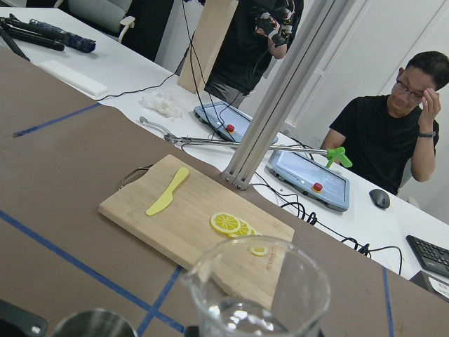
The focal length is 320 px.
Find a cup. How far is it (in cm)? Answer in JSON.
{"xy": [253, 284], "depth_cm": 18.6}
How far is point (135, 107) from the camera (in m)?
1.096
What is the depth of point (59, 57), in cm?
115.6
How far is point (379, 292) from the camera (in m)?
0.682
